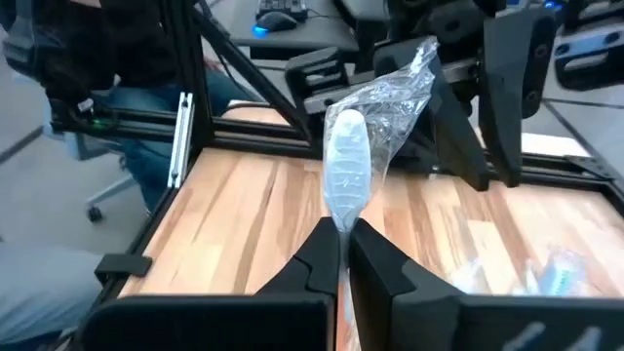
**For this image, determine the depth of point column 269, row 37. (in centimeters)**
It's 84.6 centimeters away.

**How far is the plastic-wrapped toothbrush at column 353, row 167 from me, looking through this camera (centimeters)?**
9.2 centimeters from the camera.

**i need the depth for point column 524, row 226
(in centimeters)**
Roughly 49.4 centimeters from the viewpoint.

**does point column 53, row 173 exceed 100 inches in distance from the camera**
no

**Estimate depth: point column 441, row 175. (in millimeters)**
I'd estimate 574 millimeters.

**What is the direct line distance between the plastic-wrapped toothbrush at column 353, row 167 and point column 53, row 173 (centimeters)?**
Roughly 202.5 centimeters in a straight line.

